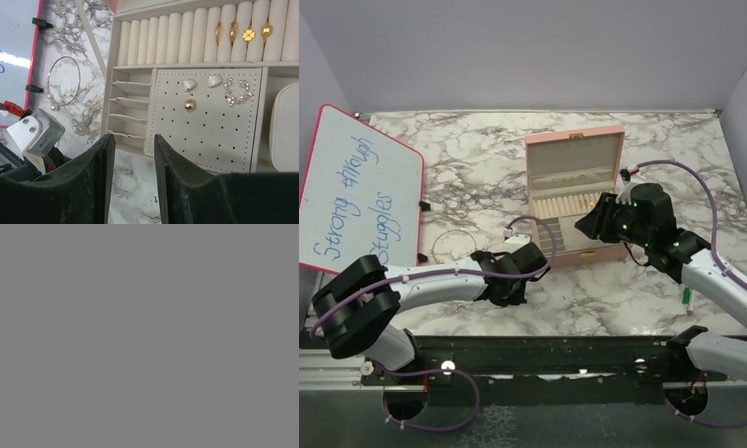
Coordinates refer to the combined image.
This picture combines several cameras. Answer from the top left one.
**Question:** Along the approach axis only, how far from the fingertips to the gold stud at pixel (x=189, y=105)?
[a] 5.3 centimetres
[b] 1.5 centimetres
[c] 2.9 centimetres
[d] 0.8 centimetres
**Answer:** [a]

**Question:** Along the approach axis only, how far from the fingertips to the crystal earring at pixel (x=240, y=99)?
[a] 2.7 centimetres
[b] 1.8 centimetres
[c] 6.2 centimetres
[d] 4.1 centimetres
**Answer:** [d]

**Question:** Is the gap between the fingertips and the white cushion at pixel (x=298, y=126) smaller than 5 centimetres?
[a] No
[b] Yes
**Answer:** [a]

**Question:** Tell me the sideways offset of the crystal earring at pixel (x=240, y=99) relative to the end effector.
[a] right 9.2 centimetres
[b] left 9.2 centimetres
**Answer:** [a]

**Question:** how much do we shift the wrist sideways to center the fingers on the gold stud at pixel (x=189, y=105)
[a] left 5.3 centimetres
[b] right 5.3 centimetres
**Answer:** [b]

